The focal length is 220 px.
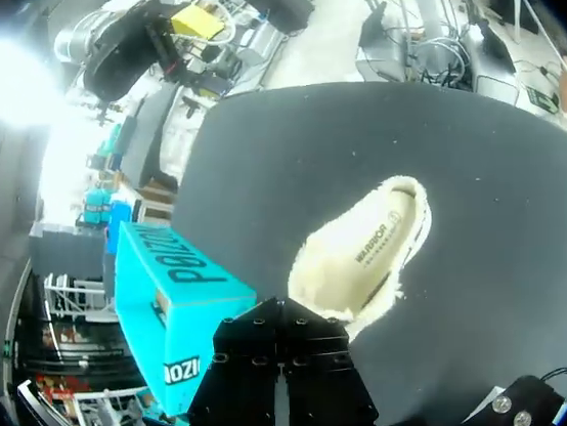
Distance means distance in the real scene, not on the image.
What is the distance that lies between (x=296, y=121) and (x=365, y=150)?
14.2 cm

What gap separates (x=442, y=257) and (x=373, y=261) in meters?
0.086

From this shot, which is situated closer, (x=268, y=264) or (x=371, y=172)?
(x=371, y=172)

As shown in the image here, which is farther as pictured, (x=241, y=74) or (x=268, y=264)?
(x=241, y=74)

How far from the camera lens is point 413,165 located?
229 millimetres

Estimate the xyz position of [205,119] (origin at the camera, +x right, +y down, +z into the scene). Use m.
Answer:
(-0.230, -0.280, 0.570)

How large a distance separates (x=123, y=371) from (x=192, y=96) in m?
3.314

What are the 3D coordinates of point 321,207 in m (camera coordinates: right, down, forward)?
(0.053, -0.008, 0.297)

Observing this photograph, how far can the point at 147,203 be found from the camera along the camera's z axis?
1.077 meters

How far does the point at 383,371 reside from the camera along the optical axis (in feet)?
0.647

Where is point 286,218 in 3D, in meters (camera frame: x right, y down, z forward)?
(0.004, 0.009, 0.330)

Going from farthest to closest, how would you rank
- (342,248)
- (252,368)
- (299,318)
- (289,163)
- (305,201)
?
(289,163) > (305,201) > (342,248) > (299,318) > (252,368)

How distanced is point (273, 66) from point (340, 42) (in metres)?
0.640

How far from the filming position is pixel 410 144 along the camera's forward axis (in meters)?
0.233

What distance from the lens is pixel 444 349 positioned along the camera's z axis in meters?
0.160

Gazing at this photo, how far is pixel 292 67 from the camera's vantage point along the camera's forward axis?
1.475 metres

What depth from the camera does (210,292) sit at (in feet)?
0.926

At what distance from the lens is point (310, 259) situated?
0.631 feet

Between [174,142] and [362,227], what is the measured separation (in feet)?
9.561

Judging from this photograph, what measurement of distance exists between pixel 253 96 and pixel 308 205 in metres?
0.310

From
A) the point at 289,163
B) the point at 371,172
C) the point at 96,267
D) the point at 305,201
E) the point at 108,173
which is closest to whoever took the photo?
the point at 371,172

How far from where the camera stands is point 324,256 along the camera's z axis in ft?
0.684

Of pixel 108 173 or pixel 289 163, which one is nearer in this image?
pixel 289 163
